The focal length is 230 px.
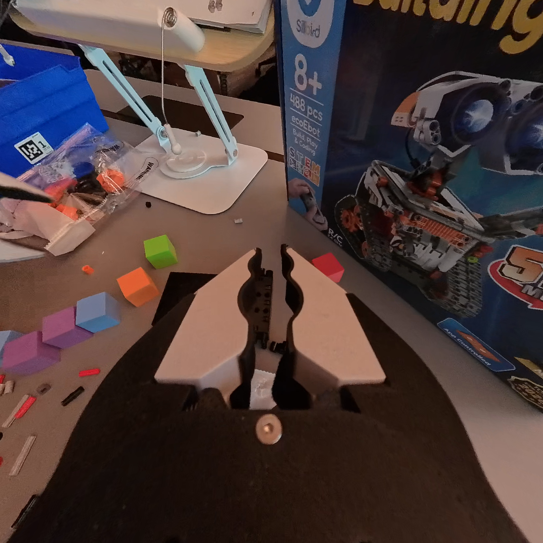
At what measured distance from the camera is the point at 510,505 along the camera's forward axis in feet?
0.505

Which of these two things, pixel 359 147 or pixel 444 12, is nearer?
pixel 444 12

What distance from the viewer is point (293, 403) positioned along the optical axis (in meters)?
0.186

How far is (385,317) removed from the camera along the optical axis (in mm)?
227

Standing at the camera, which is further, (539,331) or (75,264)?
(75,264)

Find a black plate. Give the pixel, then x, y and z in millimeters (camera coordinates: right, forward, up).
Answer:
(263, 296), at (-8, 216, -24)

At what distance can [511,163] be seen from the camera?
0.107m

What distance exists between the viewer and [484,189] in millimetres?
122

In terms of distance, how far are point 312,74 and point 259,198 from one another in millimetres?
171

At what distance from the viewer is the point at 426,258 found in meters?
0.178

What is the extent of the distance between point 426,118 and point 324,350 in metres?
0.139

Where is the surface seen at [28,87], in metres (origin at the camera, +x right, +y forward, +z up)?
(-0.335, 0.314, 0.254)

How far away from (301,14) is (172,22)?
103 millimetres

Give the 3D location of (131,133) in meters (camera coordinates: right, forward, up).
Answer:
(-0.262, 0.426, 0.257)

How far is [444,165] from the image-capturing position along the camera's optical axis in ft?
0.427

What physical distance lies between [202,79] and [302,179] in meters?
0.149

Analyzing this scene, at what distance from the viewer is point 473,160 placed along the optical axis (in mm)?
118

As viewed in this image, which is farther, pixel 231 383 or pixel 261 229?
pixel 261 229
